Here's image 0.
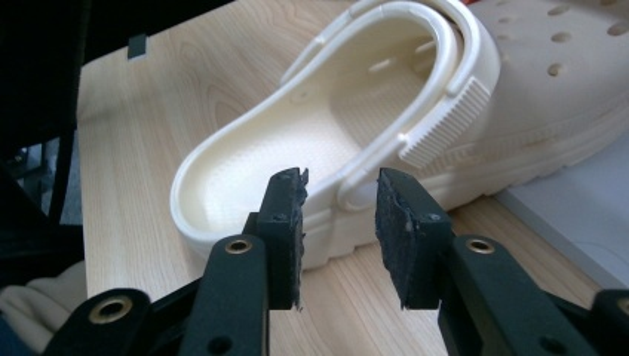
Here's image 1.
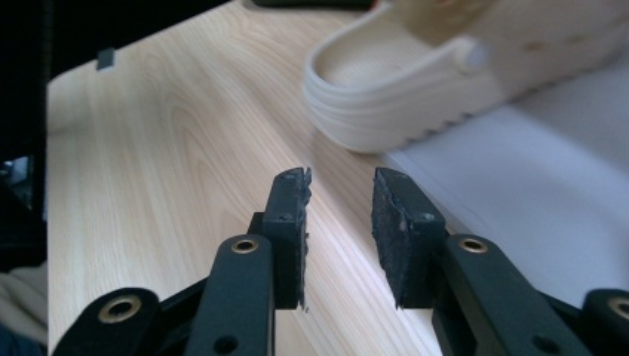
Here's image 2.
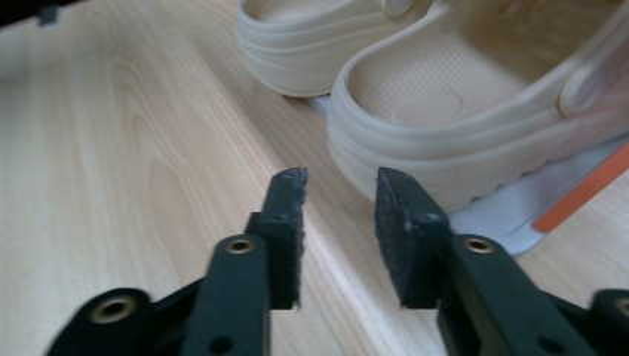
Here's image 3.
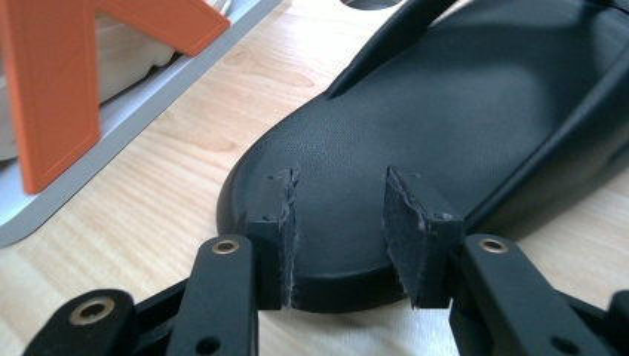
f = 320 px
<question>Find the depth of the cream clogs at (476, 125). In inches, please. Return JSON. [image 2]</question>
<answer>{"estimate_in": 5.0}</answer>
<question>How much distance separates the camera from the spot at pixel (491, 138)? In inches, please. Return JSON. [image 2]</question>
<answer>{"estimate_in": 5.2}</answer>
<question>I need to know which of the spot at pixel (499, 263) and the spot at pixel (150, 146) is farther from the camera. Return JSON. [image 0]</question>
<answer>{"estimate": "spot at pixel (150, 146)"}</answer>
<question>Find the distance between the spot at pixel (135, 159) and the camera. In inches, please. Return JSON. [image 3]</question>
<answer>{"estimate_in": 6.6}</answer>
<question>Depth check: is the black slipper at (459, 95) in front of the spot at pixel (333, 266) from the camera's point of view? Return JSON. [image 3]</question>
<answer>{"estimate": false}</answer>
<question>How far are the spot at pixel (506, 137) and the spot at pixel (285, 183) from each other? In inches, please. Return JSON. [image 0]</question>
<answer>{"estimate_in": 4.7}</answer>
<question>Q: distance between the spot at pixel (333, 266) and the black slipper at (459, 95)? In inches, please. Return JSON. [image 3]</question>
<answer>{"estimate_in": 4.5}</answer>
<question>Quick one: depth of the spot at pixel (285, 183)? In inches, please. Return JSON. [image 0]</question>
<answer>{"estimate_in": 3.6}</answer>
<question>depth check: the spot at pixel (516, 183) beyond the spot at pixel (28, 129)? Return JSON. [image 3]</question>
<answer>{"estimate": false}</answer>
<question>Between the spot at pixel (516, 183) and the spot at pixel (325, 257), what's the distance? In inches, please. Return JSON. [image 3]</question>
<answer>{"estimate_in": 2.3}</answer>
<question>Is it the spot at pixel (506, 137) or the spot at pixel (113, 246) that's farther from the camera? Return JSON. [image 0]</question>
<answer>{"estimate": "spot at pixel (113, 246)"}</answer>
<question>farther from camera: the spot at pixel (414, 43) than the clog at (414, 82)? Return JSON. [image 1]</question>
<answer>{"estimate": true}</answer>
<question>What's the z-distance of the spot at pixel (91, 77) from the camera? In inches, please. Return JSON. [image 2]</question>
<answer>{"estimate_in": 11.7}</answer>
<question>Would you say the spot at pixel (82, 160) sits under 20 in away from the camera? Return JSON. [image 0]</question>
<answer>{"estimate": true}</answer>
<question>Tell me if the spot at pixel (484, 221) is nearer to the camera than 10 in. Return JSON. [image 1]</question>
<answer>{"estimate": true}</answer>
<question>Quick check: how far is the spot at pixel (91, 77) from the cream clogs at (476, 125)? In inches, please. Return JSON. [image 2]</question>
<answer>{"estimate_in": 13.0}</answer>
